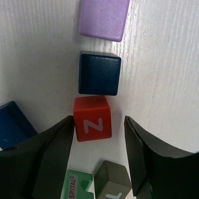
Q1. Camera distance of the dark blue cube at column 99, row 74? [centimetres]
A1. 11.8

Q2. What's the length of the vector from the red cube at column 92, row 123 to the dark blue cube at column 99, row 74? [centimetres]
A2. 4.0

Q3. What's the depth of the red cube at column 92, row 123 in this frame? [centimetres]
A3. 13.1

